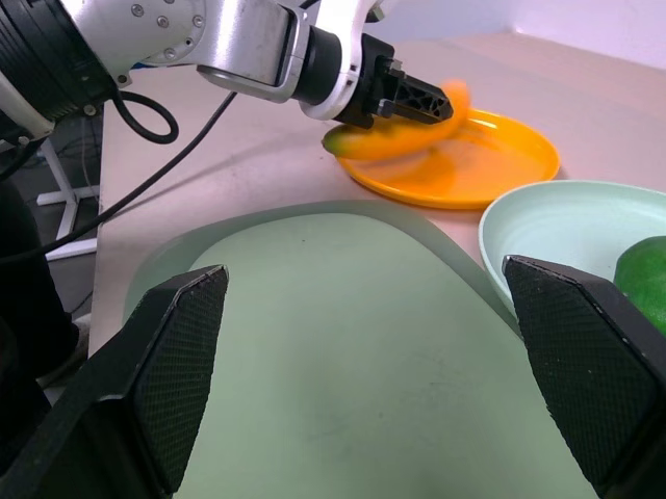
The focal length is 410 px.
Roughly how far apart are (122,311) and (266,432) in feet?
0.394

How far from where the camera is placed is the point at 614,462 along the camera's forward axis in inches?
2.53

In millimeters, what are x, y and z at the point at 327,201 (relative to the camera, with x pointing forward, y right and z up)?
(338, 0, 40)

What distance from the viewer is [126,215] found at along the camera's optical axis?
1.071ft

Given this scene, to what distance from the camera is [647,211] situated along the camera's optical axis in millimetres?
301

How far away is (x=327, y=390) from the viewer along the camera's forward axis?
0.203 meters

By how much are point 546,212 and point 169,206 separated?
0.970 feet

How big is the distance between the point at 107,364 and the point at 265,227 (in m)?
0.251

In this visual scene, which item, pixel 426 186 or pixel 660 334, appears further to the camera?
pixel 426 186

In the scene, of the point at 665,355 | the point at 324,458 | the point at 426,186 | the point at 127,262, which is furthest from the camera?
the point at 426,186

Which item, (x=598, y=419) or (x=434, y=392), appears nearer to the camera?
(x=598, y=419)

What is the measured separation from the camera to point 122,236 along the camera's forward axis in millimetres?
304

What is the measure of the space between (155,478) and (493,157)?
15.77 inches

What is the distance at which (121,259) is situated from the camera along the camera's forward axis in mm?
283

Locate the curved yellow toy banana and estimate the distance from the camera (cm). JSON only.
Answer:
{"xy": [402, 130], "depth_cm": 32.7}

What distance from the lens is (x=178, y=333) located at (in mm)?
71

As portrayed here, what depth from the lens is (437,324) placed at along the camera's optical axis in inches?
9.21

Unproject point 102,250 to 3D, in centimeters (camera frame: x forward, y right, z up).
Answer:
(29.2, -16.1, 0.0)
